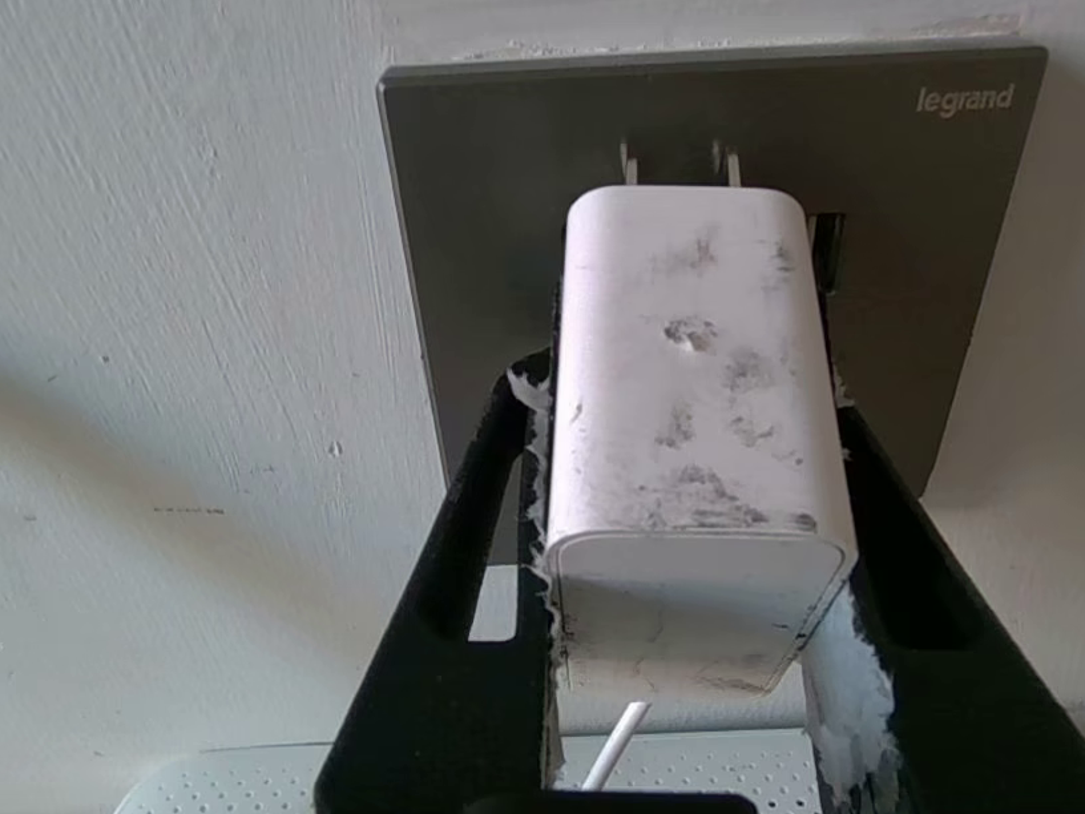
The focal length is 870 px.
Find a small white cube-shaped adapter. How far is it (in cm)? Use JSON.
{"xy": [700, 553], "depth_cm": 8.6}
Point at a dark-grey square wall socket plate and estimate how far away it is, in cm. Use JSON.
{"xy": [871, 128], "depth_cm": 11.4}
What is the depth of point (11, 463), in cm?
15.3
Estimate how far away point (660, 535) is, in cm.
8.4
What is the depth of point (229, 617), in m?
0.179
